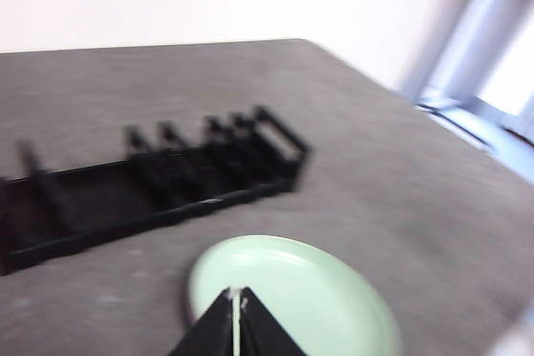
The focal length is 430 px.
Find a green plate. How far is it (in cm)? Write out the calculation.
Location: (329, 309)
Endpoints: (201, 256), (400, 354)
Apparent size = √((400 − 201)² + (354 − 256)²) = 222 px
Real size ≈ 24.3 cm
Depth = focal length × real size ÷ apparent size = 430 × 24.3 ÷ 222 = 47.1 cm
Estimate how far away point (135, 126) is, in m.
0.68
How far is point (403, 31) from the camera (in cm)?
155.8
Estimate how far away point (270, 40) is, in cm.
112.2
